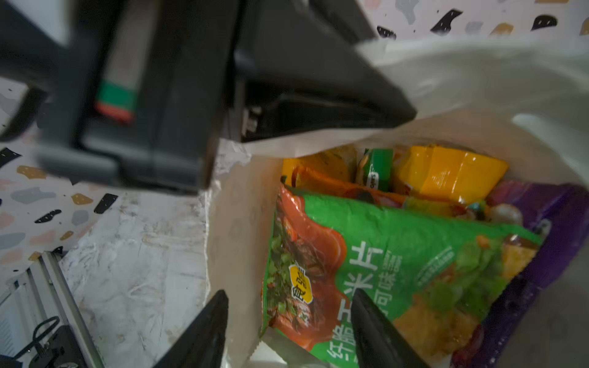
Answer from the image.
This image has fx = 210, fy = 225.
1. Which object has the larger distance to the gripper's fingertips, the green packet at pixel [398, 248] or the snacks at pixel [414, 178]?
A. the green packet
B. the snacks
B.
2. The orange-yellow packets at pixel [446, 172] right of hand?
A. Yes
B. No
A.
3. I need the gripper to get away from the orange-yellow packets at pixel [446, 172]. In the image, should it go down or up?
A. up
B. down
B.
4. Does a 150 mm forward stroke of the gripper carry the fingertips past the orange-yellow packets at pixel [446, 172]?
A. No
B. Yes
B.
